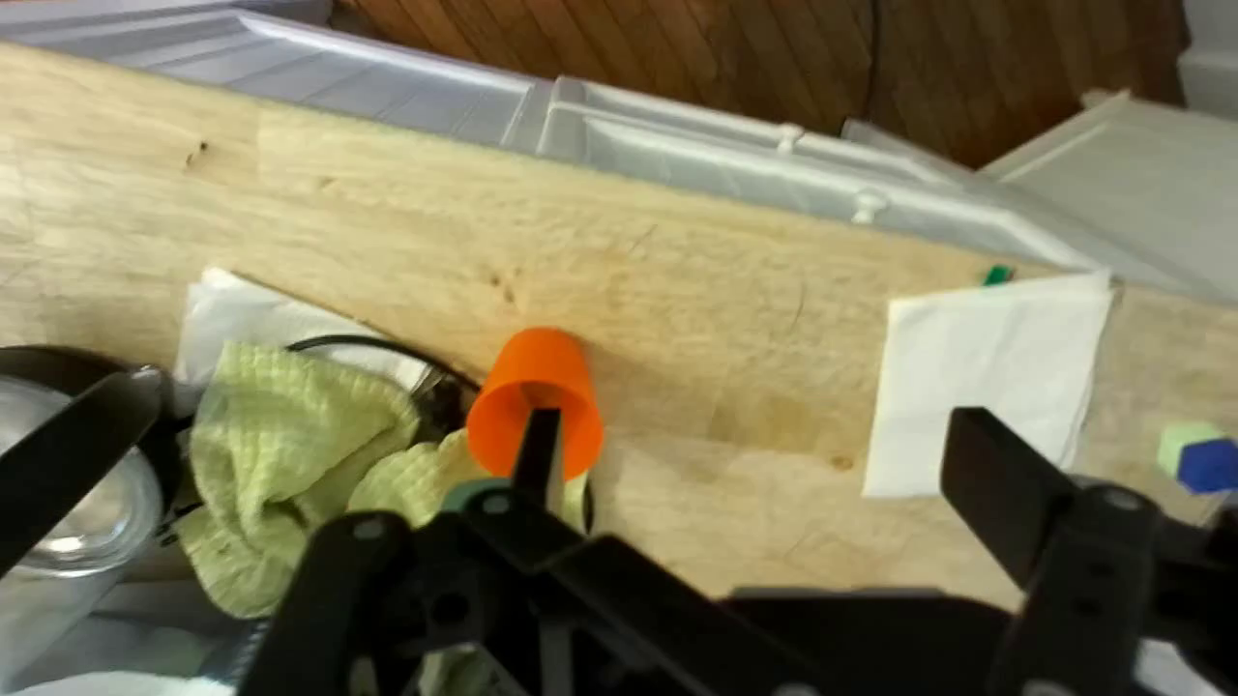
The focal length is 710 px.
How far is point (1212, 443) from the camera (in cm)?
52.5
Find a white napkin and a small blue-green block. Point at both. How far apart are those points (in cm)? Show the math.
White napkin: pixel (987, 377), depth ~ 50.5 cm
Small blue-green block: pixel (1199, 458), depth ~ 52.9 cm
Offset in the image plane ~ 18.1 cm
Depth offset = 52.9 - 50.5 = 2.4 cm
Straight-line distance = sqrt(offset in the image plane**2 + depth offset**2) = sqrt(18.1**2 + 2.4**2) = 18.3 cm
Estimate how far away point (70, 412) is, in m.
0.34
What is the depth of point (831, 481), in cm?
54.3
